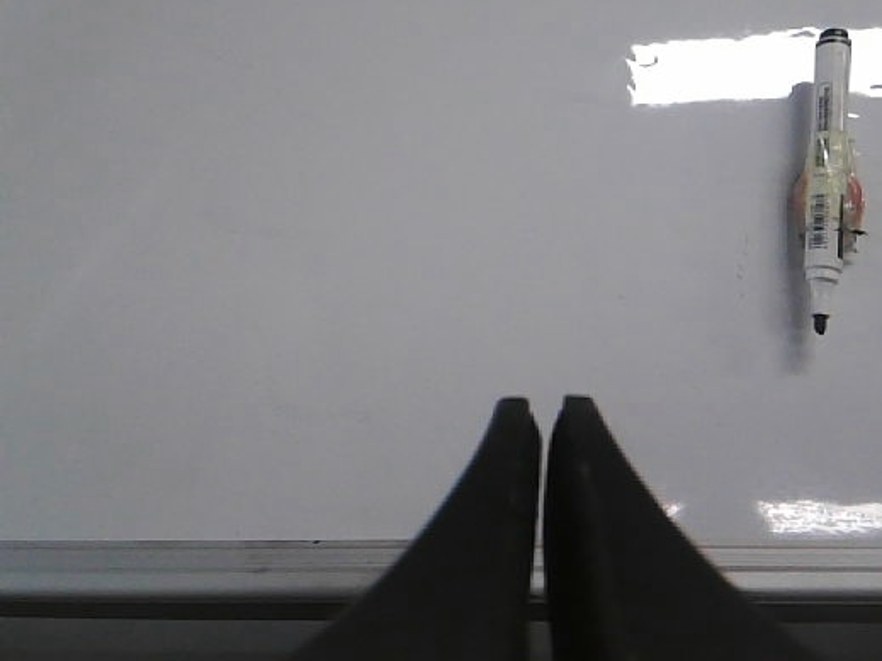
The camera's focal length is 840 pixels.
the marker L-R distance from jaws	right 12 cm
the marker z-depth	35 cm
